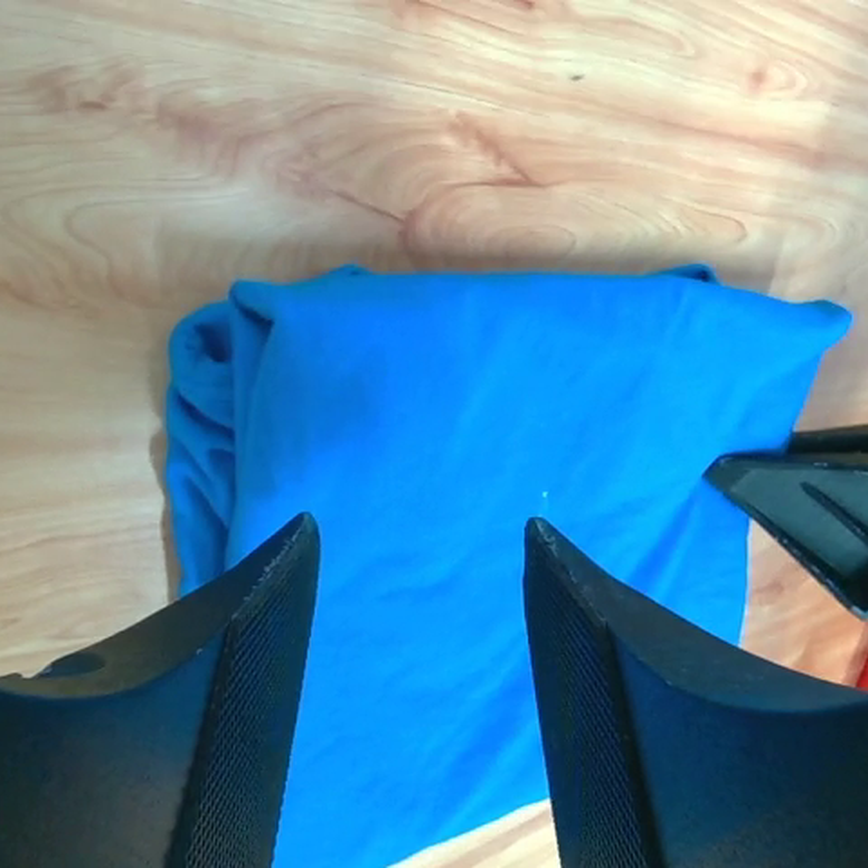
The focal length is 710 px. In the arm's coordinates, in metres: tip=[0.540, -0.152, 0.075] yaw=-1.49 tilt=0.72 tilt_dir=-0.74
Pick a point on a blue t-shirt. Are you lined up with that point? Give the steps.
Blue t-shirt: pixel (521, 452)
Going straight down, the gripper lands at: (341, 471)
Gap right in the picture ≈ 0.062 m
Gap up in the picture ≈ -0.010 m, ignoring height (the point only appears above the landing spot because of the viewpoint)
Picture right, in the arm's axes = (cos(yaw), sin(yaw)) = (cos(-1.49), sin(-1.49)) = (0.081, -0.997)
Picture up, in the arm's axes = (-sin(yaw), cos(yaw)) = (0.997, 0.081)
Move = gap right × picture right + gap up × picture up = 0.062 × (0.081, -0.997) + (-0.010) × (0.997, 0.081) = (-0.005, -0.063) m
New position = tip + move = (0.540, -0.152) + (-0.005, -0.063) = (0.535, -0.215) m
Distance to move = √((-0.005)² + (-0.063)²) = 0.063 m
Lined up (within 0.02 m)? 0.063 ≥ 0.02, so no
